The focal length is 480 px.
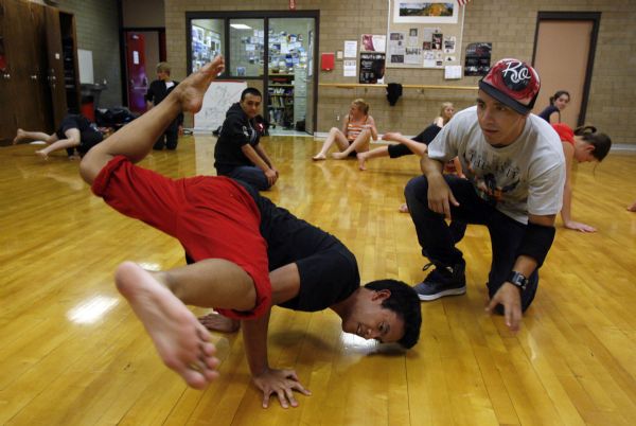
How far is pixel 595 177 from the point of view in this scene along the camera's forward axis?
5617 mm

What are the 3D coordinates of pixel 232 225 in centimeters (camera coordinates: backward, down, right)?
(-125, 3, -22)

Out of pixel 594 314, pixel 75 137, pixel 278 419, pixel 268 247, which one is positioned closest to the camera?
pixel 278 419

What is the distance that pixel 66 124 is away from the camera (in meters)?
5.62

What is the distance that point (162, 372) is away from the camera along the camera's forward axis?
1.47 metres

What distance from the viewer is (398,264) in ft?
8.18

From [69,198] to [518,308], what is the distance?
3.48 metres

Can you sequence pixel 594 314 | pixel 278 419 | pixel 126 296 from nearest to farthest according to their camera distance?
pixel 126 296 → pixel 278 419 → pixel 594 314

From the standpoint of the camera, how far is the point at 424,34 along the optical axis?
8336 millimetres

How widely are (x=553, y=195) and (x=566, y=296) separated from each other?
77 cm

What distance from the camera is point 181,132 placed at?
9.05 metres

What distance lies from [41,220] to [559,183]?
2.96 meters

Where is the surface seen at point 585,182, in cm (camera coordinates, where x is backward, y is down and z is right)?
(-523, -33, 293)

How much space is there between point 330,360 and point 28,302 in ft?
4.04

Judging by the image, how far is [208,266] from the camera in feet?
3.45

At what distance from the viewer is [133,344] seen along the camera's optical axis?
63.4 inches

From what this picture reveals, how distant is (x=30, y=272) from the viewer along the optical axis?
86.2 inches

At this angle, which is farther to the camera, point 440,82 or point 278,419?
point 440,82

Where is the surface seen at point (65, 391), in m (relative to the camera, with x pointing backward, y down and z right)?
(-1.34, 0.50, -0.71)

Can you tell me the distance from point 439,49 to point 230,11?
387cm

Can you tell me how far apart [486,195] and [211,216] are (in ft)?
4.07

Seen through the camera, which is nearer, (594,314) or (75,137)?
(594,314)

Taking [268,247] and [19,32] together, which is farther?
[19,32]
